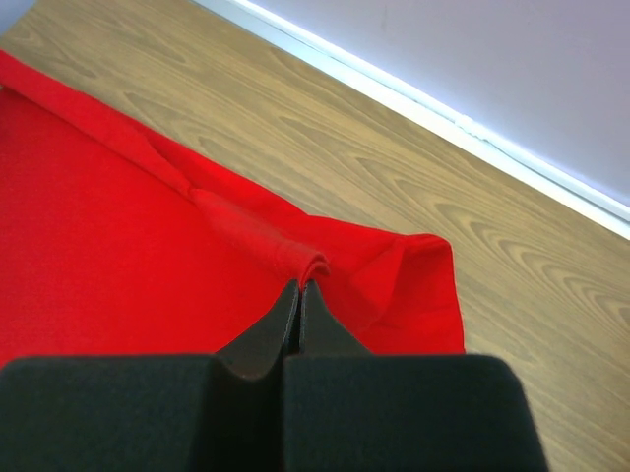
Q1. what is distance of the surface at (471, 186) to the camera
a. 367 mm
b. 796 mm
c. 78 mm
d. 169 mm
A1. a.

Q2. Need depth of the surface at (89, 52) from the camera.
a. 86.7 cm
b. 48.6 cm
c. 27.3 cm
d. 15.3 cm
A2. b.

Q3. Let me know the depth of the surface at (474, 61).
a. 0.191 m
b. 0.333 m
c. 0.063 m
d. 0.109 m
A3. b.

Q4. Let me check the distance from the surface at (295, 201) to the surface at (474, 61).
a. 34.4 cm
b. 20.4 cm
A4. b.

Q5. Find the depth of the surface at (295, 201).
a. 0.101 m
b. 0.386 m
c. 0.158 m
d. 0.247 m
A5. b.

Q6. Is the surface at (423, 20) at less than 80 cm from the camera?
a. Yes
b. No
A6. a.

